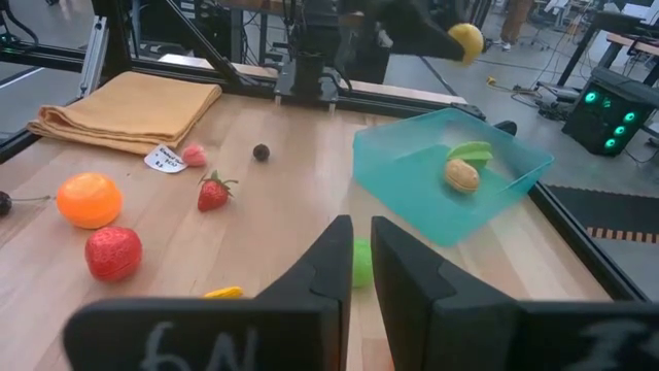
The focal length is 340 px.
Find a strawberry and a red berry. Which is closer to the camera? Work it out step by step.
Strawberry: at (213, 194), depth ≈ 37.8 cm
Red berry: at (113, 247), depth ≈ 27.7 cm
Depths: 27.7 < 37.8
Closer to the camera: red berry
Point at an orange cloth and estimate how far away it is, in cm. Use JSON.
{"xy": [142, 111], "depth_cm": 51.3}
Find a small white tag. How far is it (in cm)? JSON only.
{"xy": [161, 160], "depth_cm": 44.0}
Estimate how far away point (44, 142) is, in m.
0.448
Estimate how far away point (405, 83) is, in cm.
322.6
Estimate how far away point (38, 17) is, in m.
3.190
